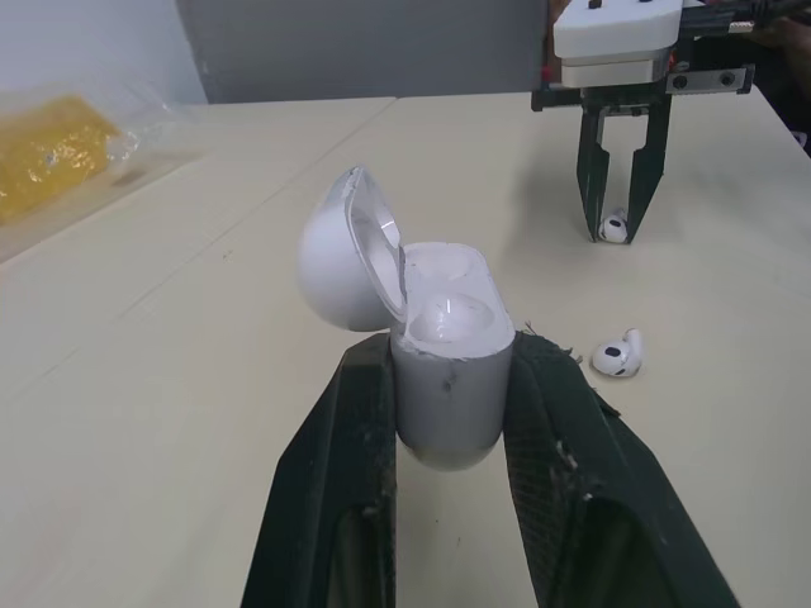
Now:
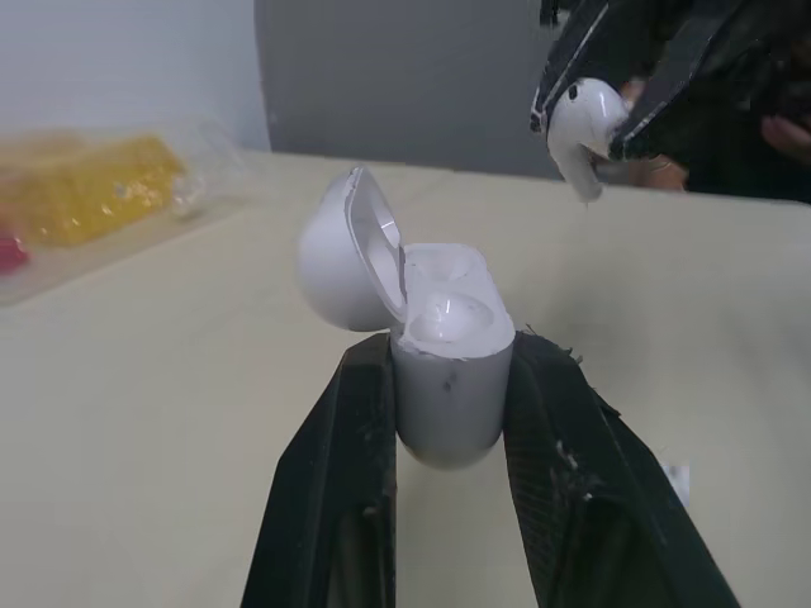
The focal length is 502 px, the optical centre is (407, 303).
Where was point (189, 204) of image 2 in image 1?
[125, 164]
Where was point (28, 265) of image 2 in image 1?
out of view
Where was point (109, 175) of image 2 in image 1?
[31, 140]
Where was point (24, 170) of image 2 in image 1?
out of view
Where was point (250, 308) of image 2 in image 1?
[201, 256]
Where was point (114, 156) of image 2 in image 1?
[32, 119]
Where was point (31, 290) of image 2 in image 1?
out of view
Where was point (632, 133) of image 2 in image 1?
moved
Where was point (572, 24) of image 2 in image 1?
out of view
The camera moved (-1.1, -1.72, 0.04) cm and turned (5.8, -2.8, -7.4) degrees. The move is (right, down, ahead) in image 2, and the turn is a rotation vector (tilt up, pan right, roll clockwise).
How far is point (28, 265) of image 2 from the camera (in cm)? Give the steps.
In image 1: out of view, so can't triangulate
Estimated depth ≈ 40.7 cm
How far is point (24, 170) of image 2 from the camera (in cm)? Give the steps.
In image 1: out of view, so can't triangulate
Estimated depth ≈ 39.9 cm
